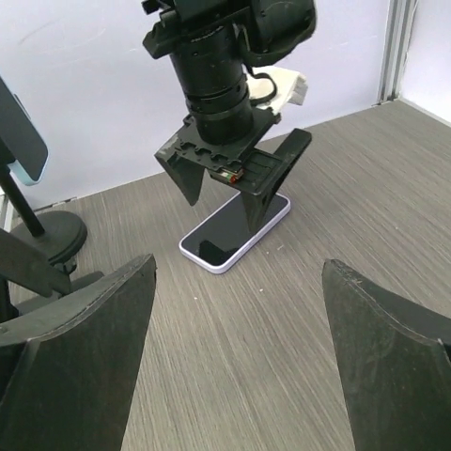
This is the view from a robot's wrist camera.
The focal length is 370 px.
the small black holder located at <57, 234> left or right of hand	left
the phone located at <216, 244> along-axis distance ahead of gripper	18.6 cm
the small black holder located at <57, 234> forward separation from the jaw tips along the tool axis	22.0 cm
